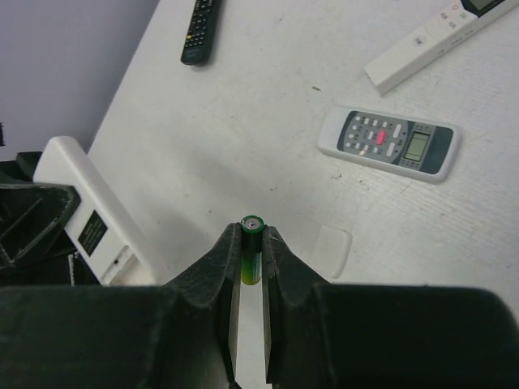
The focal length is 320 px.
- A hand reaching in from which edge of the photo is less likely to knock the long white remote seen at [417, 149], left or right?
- Left.
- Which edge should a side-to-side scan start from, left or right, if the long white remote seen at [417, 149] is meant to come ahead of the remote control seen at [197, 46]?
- Right.
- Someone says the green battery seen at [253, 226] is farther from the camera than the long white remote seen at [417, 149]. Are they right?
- No.
